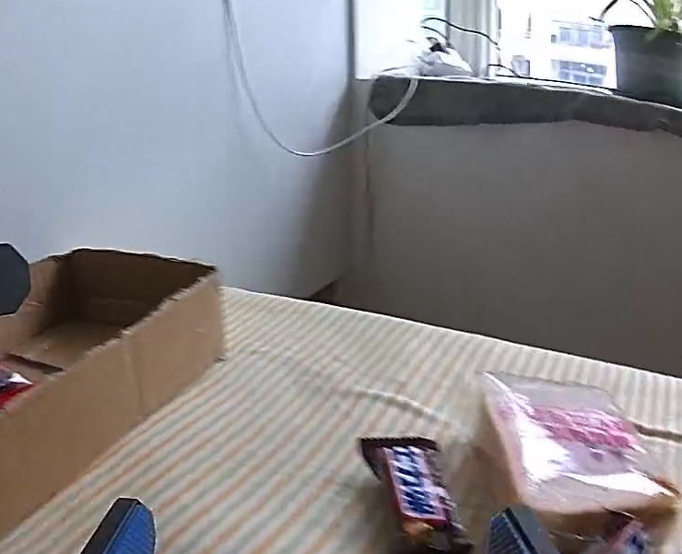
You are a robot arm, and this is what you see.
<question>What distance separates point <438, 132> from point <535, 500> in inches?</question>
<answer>26.2 in.</answer>
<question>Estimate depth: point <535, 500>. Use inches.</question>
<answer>8.1 in.</answer>
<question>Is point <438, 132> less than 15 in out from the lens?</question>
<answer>No.</answer>
